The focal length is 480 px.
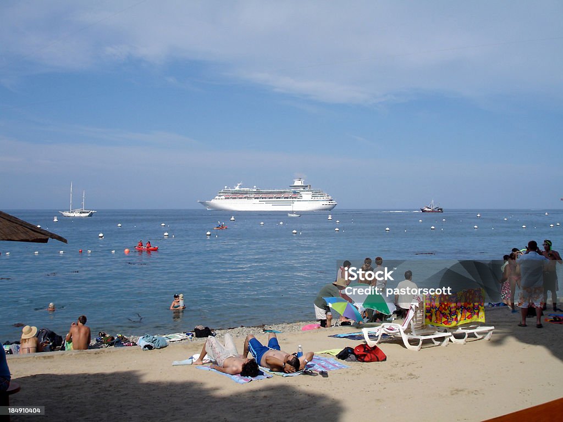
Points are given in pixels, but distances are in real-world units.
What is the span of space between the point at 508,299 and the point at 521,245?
2916 cm

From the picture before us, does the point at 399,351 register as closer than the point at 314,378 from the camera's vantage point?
No

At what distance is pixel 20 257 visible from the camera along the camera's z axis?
31.0m

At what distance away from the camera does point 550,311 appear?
891 cm

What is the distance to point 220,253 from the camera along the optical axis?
104ft

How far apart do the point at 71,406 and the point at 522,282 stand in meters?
6.18

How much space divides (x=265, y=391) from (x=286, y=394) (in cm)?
24

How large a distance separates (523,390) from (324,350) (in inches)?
103

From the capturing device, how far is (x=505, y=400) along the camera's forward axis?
14.8ft

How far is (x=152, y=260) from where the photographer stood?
27750mm

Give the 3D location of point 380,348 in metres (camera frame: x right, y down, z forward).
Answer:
(1.37, 1.91, 6.63)

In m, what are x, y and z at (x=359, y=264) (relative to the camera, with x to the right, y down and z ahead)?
(1.93, 1.31, 11.78)

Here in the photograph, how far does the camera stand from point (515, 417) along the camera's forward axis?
93 centimetres

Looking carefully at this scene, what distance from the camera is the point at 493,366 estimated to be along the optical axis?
18.6 ft

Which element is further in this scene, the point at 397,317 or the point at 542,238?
the point at 542,238

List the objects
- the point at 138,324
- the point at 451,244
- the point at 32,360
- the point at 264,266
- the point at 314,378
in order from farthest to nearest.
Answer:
the point at 451,244 > the point at 264,266 > the point at 138,324 > the point at 32,360 > the point at 314,378

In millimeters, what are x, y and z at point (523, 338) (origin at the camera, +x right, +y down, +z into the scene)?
(3463, 1832, 6863)

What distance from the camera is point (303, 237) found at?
46.1 metres

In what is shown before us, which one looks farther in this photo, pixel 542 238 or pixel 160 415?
pixel 542 238

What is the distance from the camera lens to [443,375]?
5.41 m

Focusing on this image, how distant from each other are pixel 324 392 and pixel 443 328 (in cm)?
284

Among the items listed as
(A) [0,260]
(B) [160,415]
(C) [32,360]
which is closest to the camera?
(B) [160,415]

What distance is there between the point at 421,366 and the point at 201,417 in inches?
112
